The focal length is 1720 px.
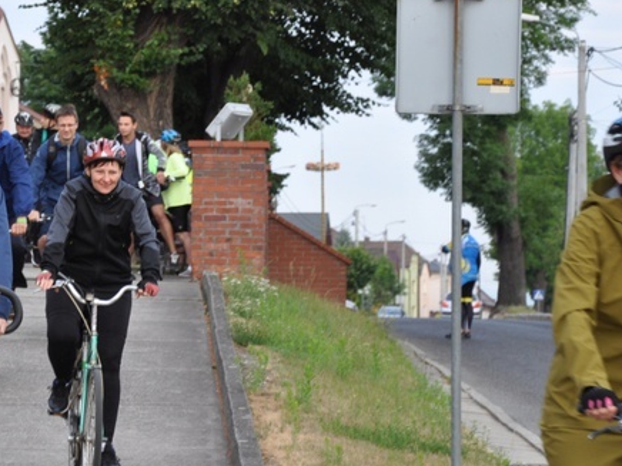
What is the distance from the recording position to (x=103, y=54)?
3383 cm

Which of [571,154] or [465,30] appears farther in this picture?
[571,154]

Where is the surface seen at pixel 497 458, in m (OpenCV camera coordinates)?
(1.22, 1.48, 11.30)

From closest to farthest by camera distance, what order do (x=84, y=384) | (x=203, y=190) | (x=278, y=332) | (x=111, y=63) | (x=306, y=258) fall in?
1. (x=84, y=384)
2. (x=278, y=332)
3. (x=203, y=190)
4. (x=306, y=258)
5. (x=111, y=63)

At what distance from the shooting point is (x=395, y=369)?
15.8 m

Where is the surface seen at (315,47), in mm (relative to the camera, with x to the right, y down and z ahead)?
(106, -4013, 37390)

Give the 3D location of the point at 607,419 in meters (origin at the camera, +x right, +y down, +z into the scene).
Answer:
(0.75, 0.47, 4.39)

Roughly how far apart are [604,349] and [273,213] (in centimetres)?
2068

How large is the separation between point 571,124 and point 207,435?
4054 cm

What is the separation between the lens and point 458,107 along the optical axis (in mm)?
9181

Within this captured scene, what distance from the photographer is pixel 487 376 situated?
1917 cm

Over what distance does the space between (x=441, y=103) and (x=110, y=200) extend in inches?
74.6

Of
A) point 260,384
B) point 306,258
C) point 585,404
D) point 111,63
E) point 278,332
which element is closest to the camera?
point 585,404

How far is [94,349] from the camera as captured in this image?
920cm

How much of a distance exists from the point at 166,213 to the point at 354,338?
3.81 metres

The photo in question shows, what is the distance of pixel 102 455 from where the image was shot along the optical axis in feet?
31.6

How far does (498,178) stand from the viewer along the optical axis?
5645 centimetres

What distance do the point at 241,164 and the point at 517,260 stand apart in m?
39.3

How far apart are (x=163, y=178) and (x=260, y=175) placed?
4.02 feet

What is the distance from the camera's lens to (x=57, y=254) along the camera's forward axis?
9.36 metres

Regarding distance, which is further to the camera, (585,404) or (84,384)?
(84,384)

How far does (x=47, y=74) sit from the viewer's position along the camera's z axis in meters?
36.5
